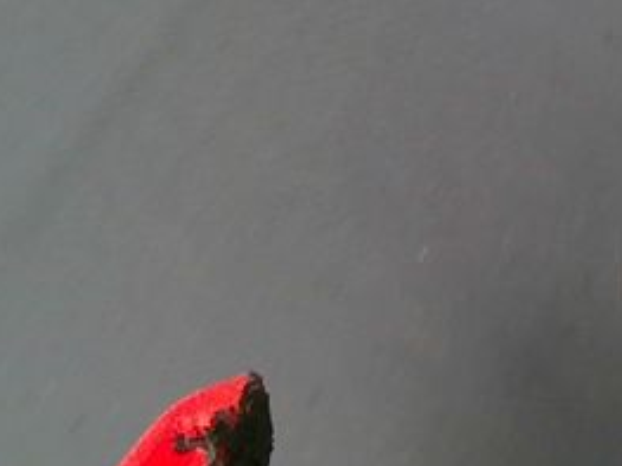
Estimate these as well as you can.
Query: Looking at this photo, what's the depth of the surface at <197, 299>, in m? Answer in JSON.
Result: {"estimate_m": 0.200}
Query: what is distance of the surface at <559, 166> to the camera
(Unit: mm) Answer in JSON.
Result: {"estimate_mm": 178}
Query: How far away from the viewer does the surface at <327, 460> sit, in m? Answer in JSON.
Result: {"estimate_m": 0.189}
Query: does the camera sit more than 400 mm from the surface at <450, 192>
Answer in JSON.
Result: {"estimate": false}
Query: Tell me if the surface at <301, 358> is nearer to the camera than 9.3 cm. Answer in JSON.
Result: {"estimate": false}
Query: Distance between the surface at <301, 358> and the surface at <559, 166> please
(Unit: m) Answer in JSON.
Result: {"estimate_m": 0.065}
